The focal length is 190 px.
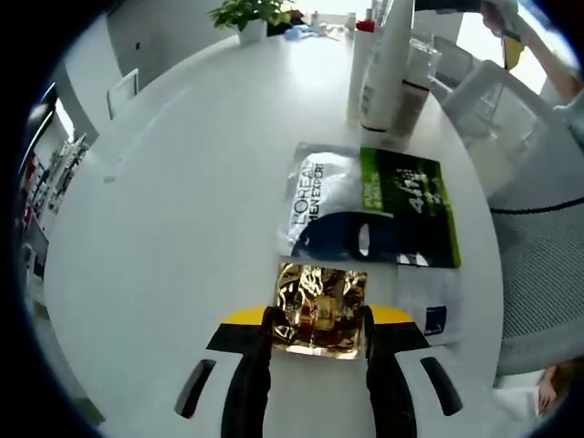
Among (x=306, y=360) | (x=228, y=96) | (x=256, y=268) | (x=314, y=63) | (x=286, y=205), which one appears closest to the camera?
(x=306, y=360)

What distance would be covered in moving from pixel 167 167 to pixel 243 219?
15.0cm

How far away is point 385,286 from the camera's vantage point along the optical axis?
128mm

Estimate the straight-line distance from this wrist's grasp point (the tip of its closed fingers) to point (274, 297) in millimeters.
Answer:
23

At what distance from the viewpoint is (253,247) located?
143mm

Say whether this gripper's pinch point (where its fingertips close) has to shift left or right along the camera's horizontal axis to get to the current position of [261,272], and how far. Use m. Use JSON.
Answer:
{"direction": "left", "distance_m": 0.034}

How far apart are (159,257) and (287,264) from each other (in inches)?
5.02

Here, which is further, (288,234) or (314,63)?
(314,63)

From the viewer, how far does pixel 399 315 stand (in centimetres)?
8.5

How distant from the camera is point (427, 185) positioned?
0.16 metres

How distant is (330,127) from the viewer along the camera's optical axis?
0.665 feet

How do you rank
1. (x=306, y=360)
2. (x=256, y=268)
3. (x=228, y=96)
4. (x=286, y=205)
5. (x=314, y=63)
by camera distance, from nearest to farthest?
(x=306, y=360) → (x=256, y=268) → (x=286, y=205) → (x=228, y=96) → (x=314, y=63)

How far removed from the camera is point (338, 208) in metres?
0.15

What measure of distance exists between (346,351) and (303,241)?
0.281 feet

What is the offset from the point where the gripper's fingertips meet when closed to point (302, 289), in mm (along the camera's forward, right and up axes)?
(2, -3, 6)

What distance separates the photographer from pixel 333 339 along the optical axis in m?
0.11

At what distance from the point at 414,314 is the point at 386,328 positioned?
6.1cm

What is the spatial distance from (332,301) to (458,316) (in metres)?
0.11

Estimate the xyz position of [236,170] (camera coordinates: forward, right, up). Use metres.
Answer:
(0.178, -0.074, 0.054)

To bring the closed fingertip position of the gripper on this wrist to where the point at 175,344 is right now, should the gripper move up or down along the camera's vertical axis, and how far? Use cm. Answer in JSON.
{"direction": "down", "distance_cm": 4.8}

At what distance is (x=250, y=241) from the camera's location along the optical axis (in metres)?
0.15

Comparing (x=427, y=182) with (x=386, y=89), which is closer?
(x=386, y=89)

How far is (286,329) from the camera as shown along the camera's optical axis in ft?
0.37

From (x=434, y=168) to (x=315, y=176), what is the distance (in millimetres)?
132

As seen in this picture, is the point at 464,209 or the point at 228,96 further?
the point at 228,96

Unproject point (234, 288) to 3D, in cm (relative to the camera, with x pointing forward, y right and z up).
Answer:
(13.0, -5.6, -4.7)

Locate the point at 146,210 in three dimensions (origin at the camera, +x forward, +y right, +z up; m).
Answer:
(0.163, -0.191, 0.017)
